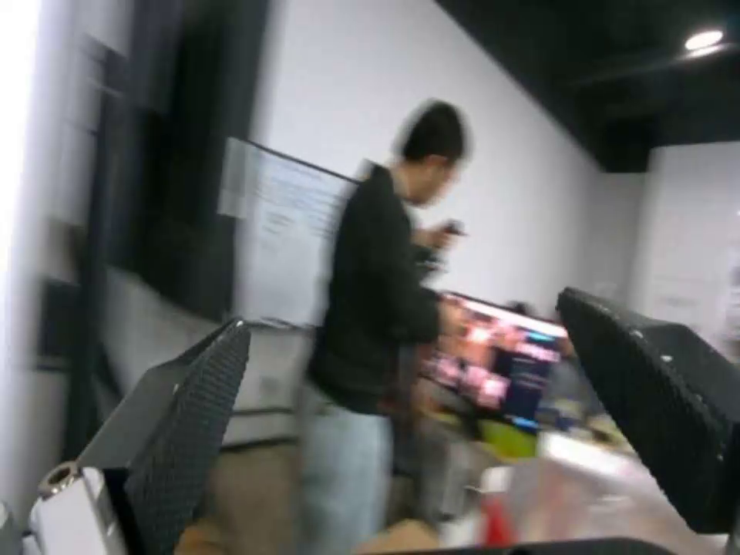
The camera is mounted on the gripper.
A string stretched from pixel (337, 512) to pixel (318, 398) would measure 26 cm.
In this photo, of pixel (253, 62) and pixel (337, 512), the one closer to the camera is pixel (253, 62).
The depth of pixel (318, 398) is 119 cm.
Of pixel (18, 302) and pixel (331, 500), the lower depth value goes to pixel (18, 302).
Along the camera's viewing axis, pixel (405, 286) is 109 cm out.
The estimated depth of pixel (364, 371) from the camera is 116 cm.
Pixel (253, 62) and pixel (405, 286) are 68 cm apart.
